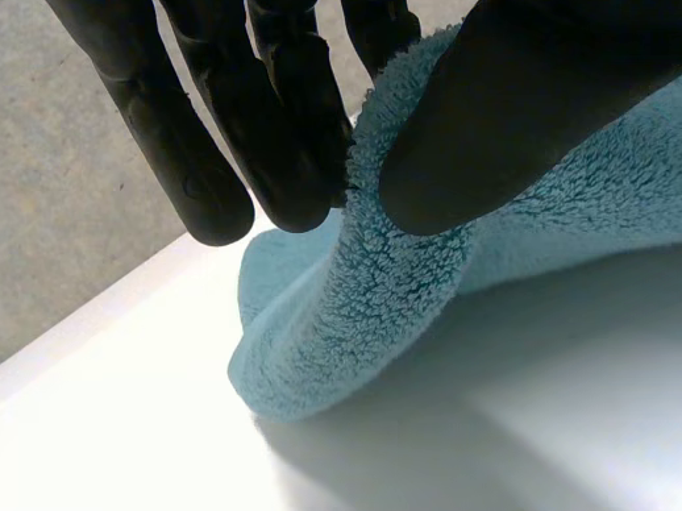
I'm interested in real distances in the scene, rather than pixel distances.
How far apart, point to point, are the point at (9, 448) and the point at (4, 248)? Reply in plain English.
Looks like 308 mm.
Say which is nearer to the lens: the point at (103, 242) or the point at (19, 9). Reply in plain English.
It's the point at (19, 9).
Is the point at (86, 261) nearer to the point the photo was taken from than the point at (9, 448)?
Nope
